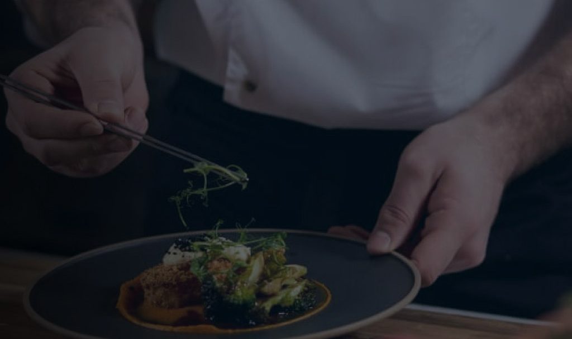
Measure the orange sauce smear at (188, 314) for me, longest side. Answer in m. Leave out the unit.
0.138
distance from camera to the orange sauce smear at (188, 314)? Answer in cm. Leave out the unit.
79.4
